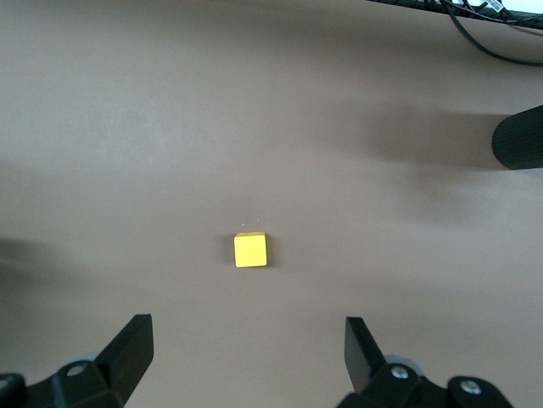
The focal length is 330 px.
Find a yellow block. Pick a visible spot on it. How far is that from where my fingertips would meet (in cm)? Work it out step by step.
Where the fingertips would meet: pixel (252, 325), depth ≈ 16.4 cm
Yellow block: pixel (249, 244), depth ≈ 52.6 cm
Ahead = object depth − fingertip depth = 52.6 − 16.4 = 36.2 cm
Right of the fingertips ≈ -2.7 cm
Down from the fingertips ≈ 0.3 cm
Total distance = √(ahead² + right² + down²) = √(36.2² + (-2.7)² + 0.3²) = 36.3 cm
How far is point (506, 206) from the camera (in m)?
0.570
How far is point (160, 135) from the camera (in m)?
0.572
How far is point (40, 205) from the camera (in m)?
0.578
